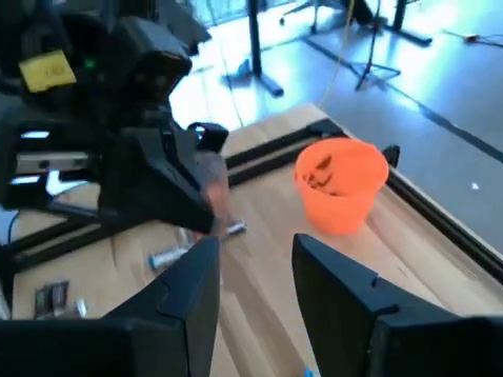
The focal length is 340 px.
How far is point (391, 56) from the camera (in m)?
2.776
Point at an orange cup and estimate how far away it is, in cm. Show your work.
Pixel: (340, 166)
Opposite edges: (313, 223), (356, 140)
Apparent span = √((356 − 313)² + (223 − 140)²) = 93 px
Real span ≈ 16.6 cm
Distance = focal length × real span / apparent span = 340 × 16.6 / 93 = 60.7 cm
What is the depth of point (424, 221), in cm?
60.3
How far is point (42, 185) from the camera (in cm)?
20.3
